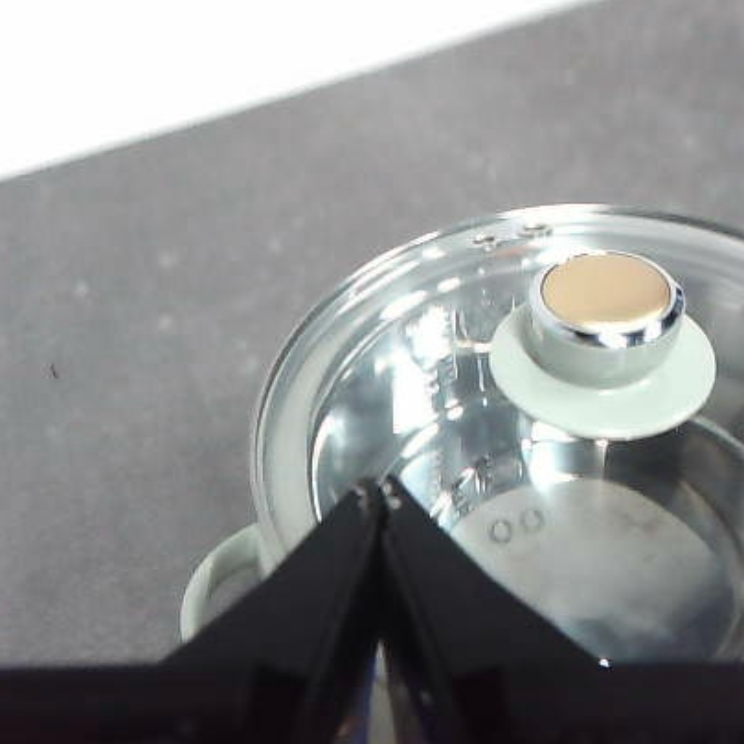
the knob span across - 58 mm
the knob camera range - 243 mm
